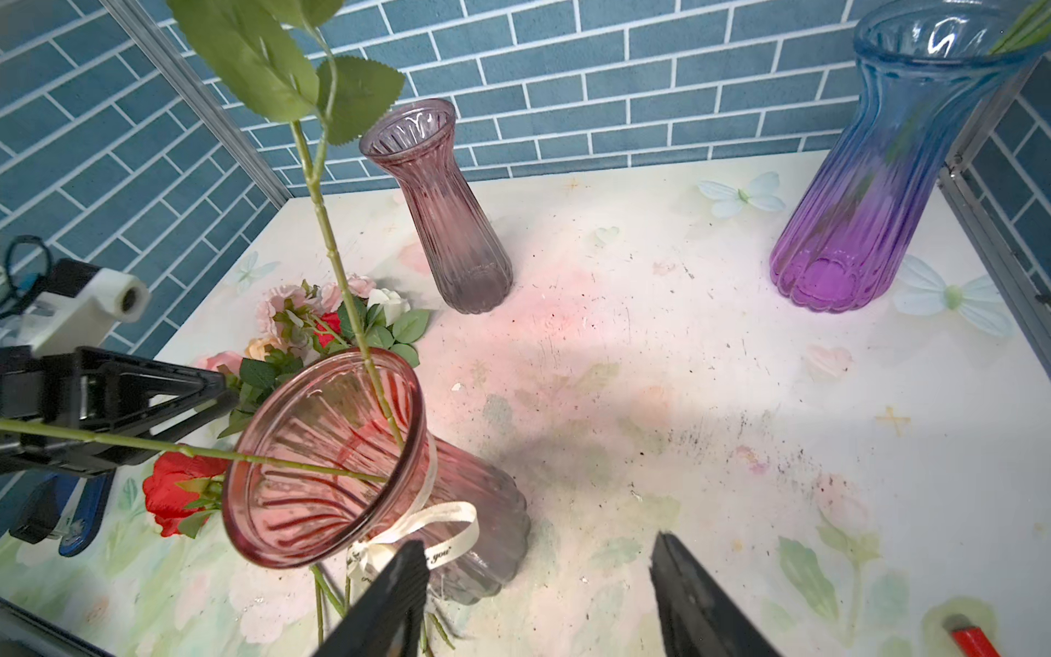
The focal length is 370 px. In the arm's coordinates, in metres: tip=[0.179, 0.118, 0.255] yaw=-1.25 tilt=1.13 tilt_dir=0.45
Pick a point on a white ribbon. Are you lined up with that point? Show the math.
White ribbon: pixel (444, 552)
Spot straight below the gripper: (610, 614)
Error right in the picture: about -0.061 m
Error up in the picture: about 0.015 m
Picture right, in the arm's axes = (cos(yaw), sin(yaw)) = (cos(-1.25), sin(-1.25)) = (0.315, -0.949)
Picture up, in the arm's axes = (-sin(yaw), cos(yaw)) = (0.949, 0.315)
Move = error right * picture right + error up * picture up = -0.061 * (0.315, -0.949) + 0.015 * (0.949, 0.315) = (-0.005, 0.063) m
Target = tip + move = (0.179, 0.118) + (-0.005, 0.063) = (0.174, 0.181) m
Length of the move = sqrt((-0.005)^2 + 0.063^2) = 0.063 m
Lined up (within 0.02 m)? 0.063 >= 0.02, so no
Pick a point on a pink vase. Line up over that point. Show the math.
Pink vase: pixel (285, 512)
Spot straight below the gripper: (610, 614)
Error right in the picture: about -0.133 m
Error up in the picture: about 0.030 m
Picture right, in the arm's axes = (cos(yaw), sin(yaw)) = (cos(-1.25), sin(-1.25)) = (0.315, -0.949)
Picture up, in the arm's axes = (-sin(yaw), cos(yaw)) = (0.949, 0.315)
Move = error right * picture right + error up * picture up = -0.133 * (0.315, -0.949) + 0.030 * (0.949, 0.315) = (-0.013, 0.136) m
Target = tip + move = (0.179, 0.118) + (-0.013, 0.136) = (0.166, 0.254) m
Length of the move = sqrt((-0.013)^2 + 0.136^2) = 0.137 m
Lined up before the move (within 0.02 m)? 0.137 >= 0.02, so no
